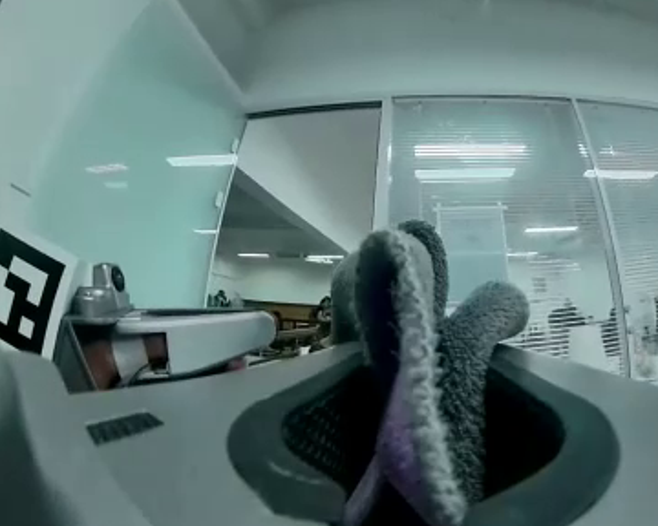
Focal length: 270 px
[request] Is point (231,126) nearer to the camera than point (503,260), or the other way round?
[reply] Point (503,260)
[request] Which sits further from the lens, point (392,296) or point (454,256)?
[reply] Point (454,256)
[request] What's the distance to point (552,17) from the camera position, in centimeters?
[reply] 100.9 cm
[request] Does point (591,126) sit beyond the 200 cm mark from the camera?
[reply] Nope
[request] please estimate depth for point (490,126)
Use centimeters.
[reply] 110.8 cm
